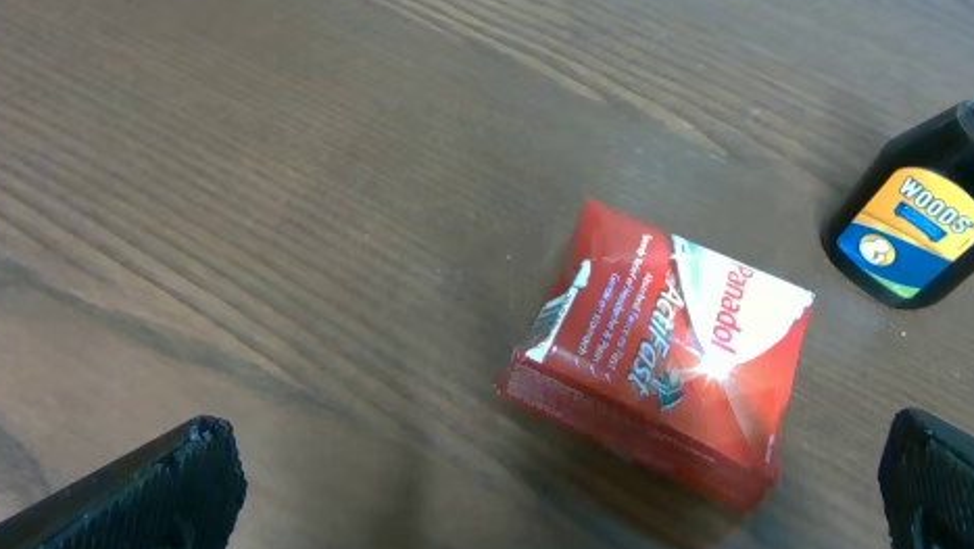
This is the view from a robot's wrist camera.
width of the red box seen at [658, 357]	7.8 centimetres.
